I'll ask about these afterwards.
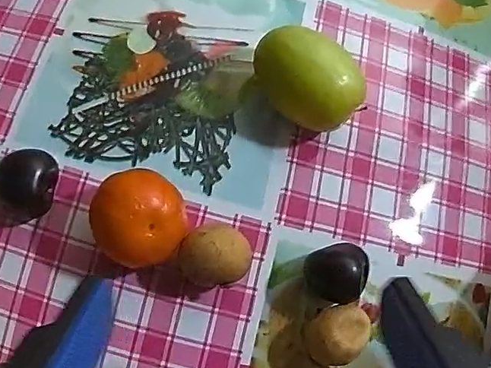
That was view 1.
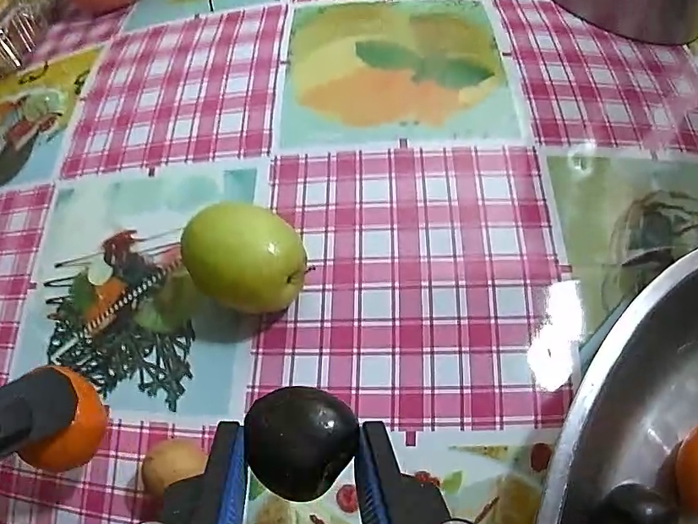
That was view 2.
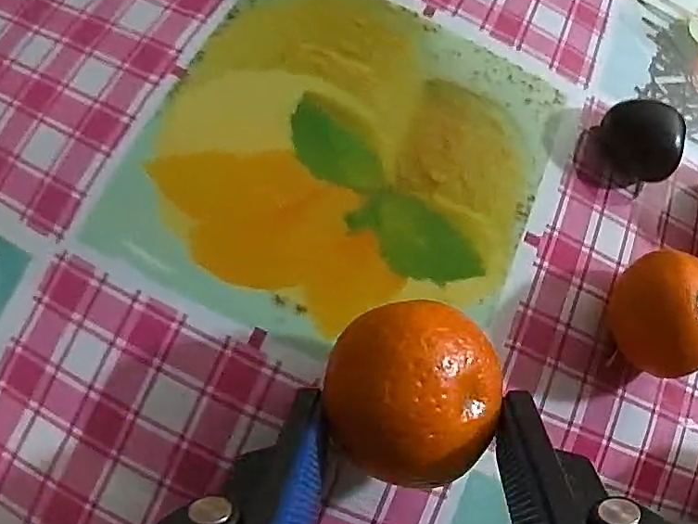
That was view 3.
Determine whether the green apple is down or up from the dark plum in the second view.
up
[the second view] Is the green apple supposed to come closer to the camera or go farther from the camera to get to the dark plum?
closer
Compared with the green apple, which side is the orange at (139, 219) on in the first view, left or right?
left
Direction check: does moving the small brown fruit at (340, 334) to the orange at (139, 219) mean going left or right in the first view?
left
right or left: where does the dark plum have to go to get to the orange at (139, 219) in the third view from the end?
left
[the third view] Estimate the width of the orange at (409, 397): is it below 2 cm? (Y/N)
N
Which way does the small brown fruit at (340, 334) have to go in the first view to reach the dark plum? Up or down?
up
